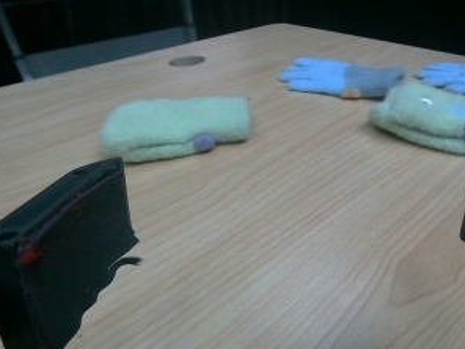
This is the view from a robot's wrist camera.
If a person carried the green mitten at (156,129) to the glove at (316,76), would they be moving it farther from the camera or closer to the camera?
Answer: farther
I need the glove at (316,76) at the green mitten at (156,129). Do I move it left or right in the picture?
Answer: left
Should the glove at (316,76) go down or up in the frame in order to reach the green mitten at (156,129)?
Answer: down
